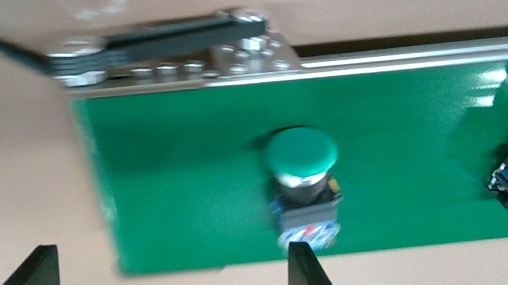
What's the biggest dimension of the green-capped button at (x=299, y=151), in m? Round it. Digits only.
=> 0.04
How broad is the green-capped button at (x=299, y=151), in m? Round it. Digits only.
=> 0.03
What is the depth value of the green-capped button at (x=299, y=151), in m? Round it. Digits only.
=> 0.23
